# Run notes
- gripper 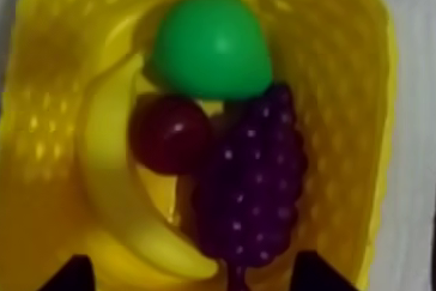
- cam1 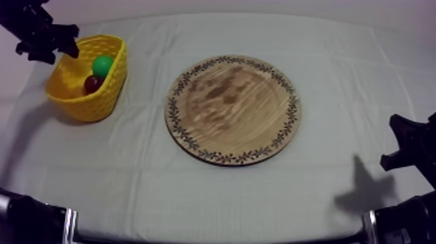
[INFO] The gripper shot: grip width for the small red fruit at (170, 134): 5 cm.
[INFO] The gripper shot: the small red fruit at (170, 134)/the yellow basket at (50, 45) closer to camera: The yellow basket.
